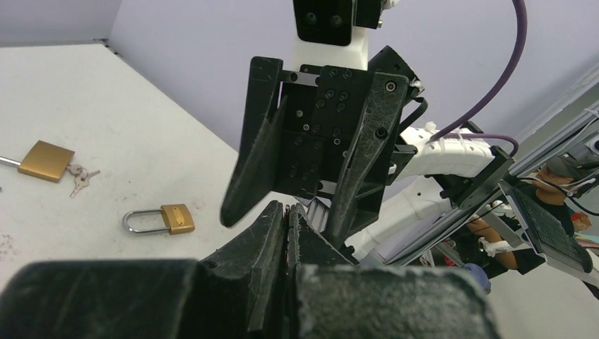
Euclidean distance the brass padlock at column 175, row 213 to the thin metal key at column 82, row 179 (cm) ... 16
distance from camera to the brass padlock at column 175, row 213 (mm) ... 544
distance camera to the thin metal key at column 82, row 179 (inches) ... 19
